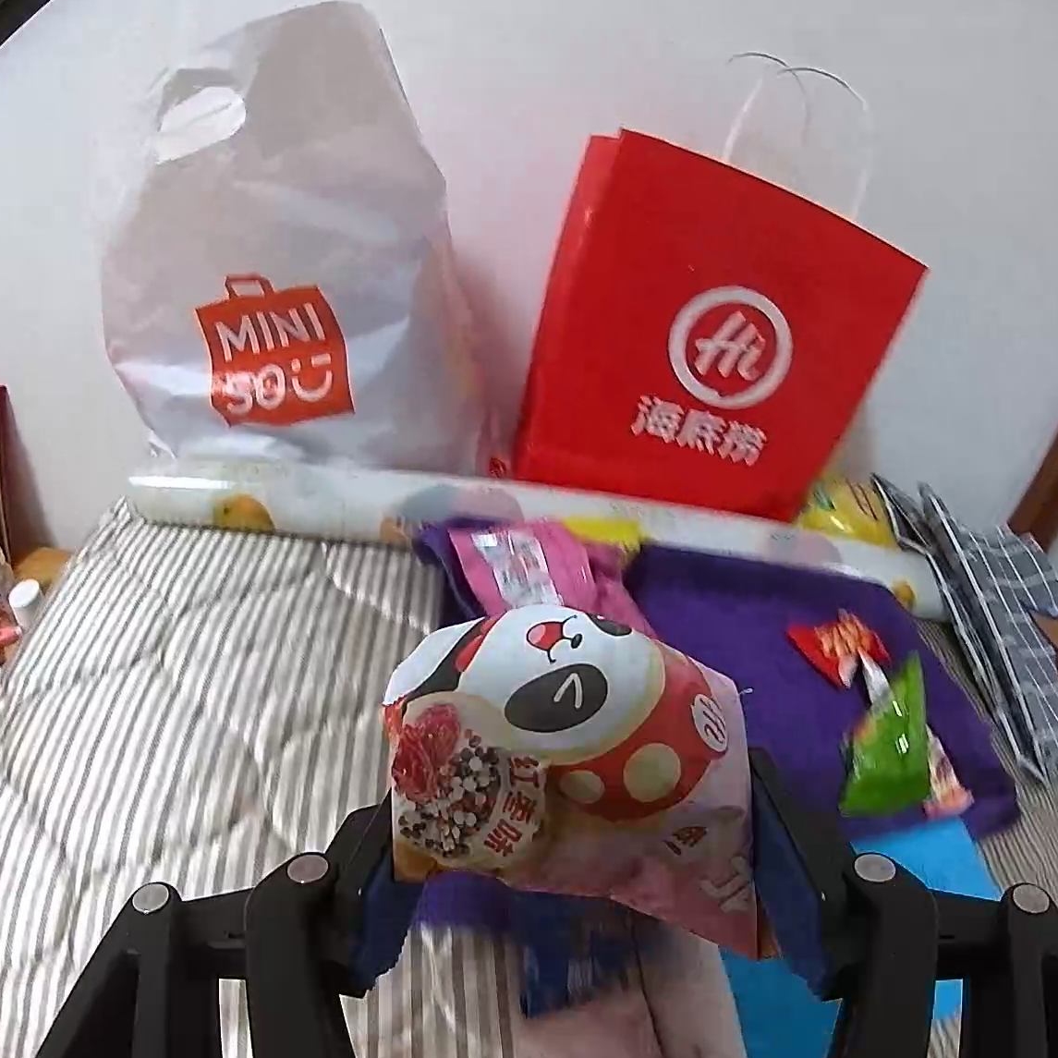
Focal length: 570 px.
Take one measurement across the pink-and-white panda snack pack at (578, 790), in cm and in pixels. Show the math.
Physical size ≈ 4.6 cm
Opposite edges: (556, 892), (616, 623)
Size in pixels = √((616 - 556)² + (892 - 623)²) = 276 px
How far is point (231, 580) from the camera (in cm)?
27.3
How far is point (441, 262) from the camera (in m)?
0.27
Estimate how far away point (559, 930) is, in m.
0.15
